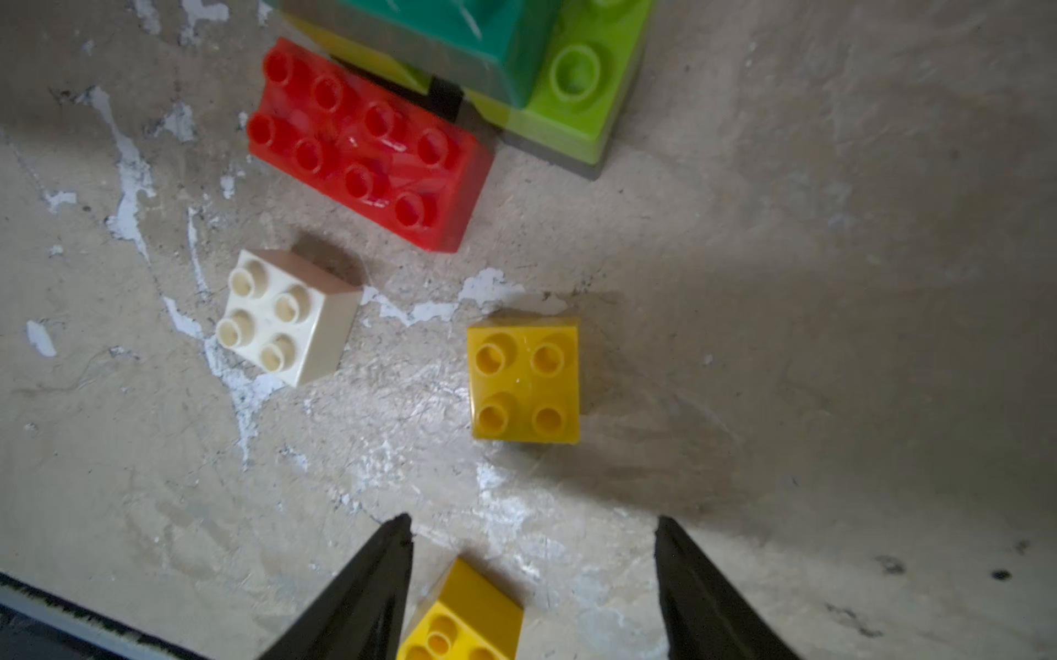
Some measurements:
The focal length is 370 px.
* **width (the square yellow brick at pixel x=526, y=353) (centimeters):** 3.1
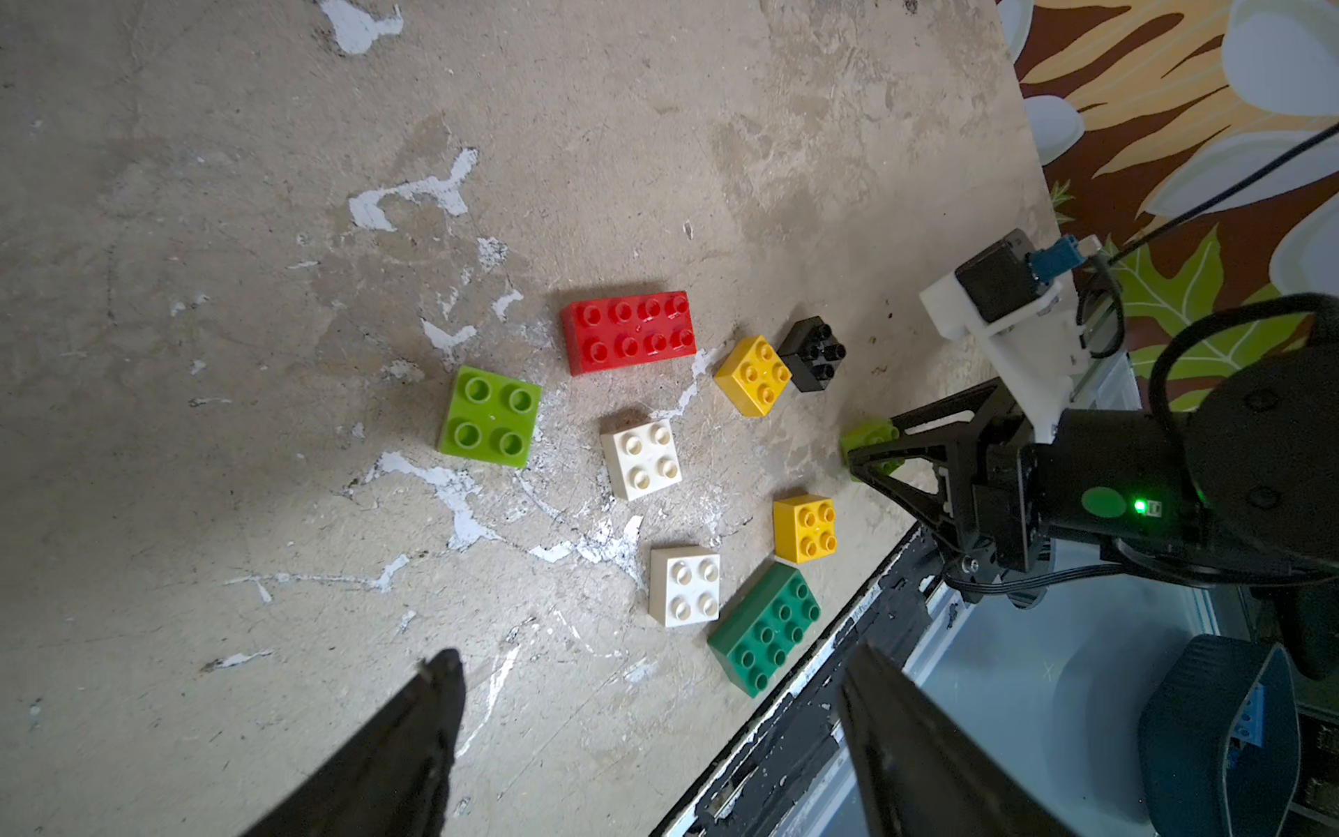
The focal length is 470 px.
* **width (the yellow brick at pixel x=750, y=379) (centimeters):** 3.7
